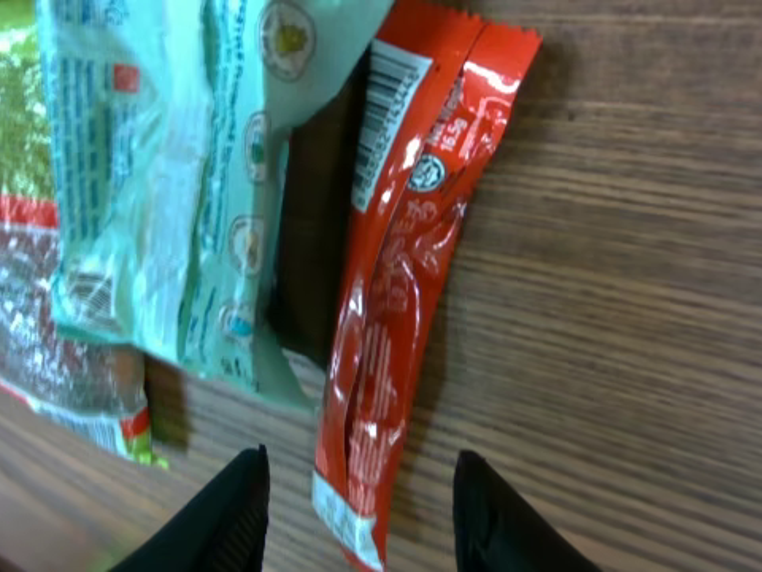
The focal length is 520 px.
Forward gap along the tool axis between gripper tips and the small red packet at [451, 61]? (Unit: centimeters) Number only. 3.2
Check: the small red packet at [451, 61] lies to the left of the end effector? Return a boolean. False
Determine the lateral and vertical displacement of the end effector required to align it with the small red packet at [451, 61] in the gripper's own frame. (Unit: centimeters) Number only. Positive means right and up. (1.7, 6.9)
